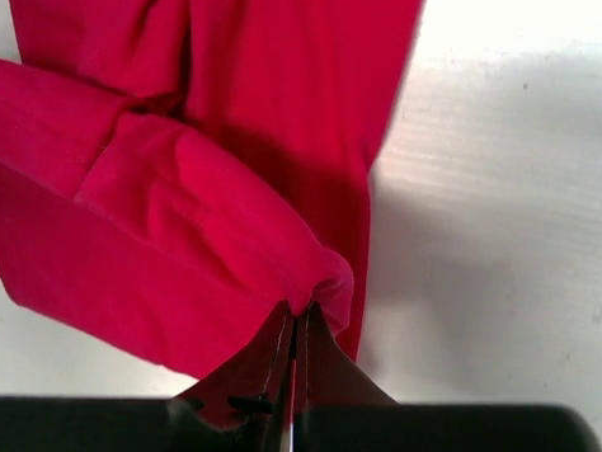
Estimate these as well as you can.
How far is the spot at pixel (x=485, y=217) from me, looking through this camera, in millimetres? 191 millimetres
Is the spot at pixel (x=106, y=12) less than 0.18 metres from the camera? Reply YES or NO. NO
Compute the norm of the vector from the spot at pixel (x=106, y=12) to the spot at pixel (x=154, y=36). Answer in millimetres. 29 millimetres
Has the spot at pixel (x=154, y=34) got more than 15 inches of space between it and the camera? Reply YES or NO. NO
